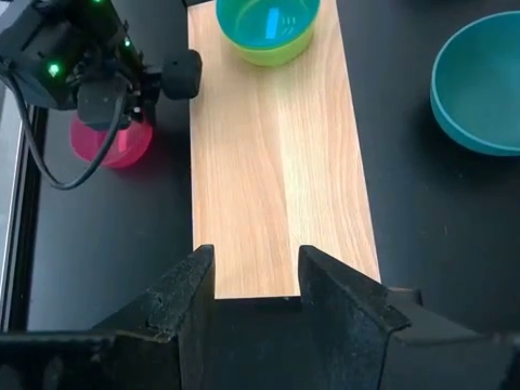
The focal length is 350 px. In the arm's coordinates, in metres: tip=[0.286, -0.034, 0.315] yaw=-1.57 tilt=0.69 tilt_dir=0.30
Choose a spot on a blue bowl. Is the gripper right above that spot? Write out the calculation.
Blue bowl: pixel (499, 74)
Spot straight below the gripper: (302, 295)
Error right in the picture ≈ 0.240 m
Error up in the picture ≈ 0.239 m
Picture right, in the arm's axes = (cos(yaw), sin(yaw)) = (cos(-1.57), sin(-1.57)) = (0.001, -1.000)
Picture up, in the arm's axes = (-sin(yaw), cos(yaw)) = (1.000, 0.001)
Move = error right * picture right + error up * picture up = 0.240 * (0.001, -1.000) + 0.239 * (1.000, 0.001) = (0.239, -0.240) m
New position = tip + move = (0.286, -0.034) + (0.239, -0.240) = (0.525, -0.274) m
Length of the move = sqrt(0.239^2 + (-0.240)^2) = 0.339 m
Lined up (within 0.02 m)? 0.339 >= 0.02, so no
